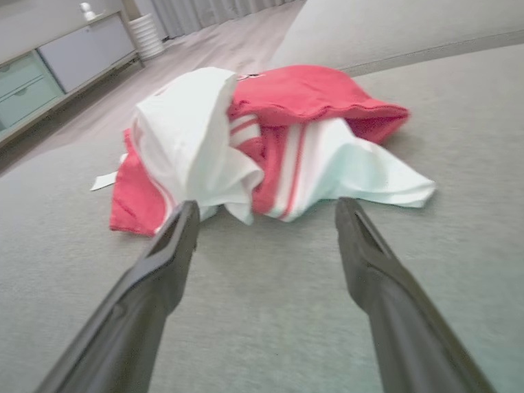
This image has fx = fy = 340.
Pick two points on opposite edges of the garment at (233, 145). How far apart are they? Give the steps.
Actual span ≈ 20.3 cm
Endpoints: (126, 157), (396, 129)
Span in the image = √((396 - 126)² + (157 - 129)²) = 271 px
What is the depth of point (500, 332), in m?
0.132
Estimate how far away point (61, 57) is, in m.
2.211
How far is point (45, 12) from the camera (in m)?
2.462
